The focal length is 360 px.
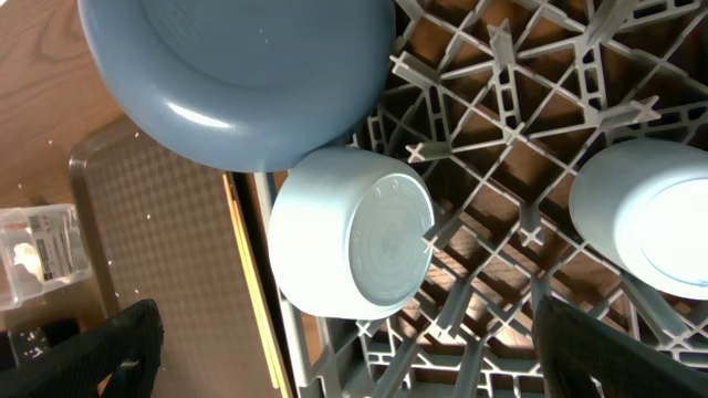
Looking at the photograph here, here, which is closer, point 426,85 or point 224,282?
point 426,85

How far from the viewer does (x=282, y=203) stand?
207 mm

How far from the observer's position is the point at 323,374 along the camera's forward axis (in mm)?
270

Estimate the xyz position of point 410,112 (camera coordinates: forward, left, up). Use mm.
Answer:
(277, -46, 65)

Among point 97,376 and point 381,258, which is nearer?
point 97,376

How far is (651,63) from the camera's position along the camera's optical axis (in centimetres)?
21.2

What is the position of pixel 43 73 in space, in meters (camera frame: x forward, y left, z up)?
(0.523, 0.452, 0.182)

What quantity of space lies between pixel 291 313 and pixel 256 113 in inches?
5.44

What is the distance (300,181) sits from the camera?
8.23 inches

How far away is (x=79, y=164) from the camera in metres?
0.499

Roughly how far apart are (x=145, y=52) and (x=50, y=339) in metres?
0.581

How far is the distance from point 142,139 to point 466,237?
0.394 metres

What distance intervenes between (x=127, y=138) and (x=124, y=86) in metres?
0.301

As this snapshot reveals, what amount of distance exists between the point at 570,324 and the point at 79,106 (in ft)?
2.020

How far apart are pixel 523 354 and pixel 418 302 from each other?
8.34 inches

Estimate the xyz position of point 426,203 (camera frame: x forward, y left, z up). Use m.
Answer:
(0.238, -0.050, -0.004)

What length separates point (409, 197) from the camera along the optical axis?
0.742 feet

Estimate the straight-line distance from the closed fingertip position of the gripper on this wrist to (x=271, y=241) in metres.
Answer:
0.124

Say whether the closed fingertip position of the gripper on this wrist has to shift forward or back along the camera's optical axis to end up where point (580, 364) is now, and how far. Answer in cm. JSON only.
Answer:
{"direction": "back", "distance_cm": 1.9}

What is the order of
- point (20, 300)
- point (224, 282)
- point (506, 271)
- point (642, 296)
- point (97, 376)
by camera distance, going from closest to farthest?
point (97, 376), point (642, 296), point (506, 271), point (224, 282), point (20, 300)

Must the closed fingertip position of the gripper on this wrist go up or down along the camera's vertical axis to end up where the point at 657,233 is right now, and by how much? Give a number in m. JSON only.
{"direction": "up", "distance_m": 0.020}

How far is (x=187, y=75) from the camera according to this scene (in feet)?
0.623

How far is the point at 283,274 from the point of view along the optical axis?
0.693 ft

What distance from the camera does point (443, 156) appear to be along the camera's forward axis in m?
0.245

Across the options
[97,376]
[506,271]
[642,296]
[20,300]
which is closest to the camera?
[97,376]

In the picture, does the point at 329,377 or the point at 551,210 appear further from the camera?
the point at 329,377

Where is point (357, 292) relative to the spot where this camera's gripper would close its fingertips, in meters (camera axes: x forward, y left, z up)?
(0.102, -0.004, -0.017)
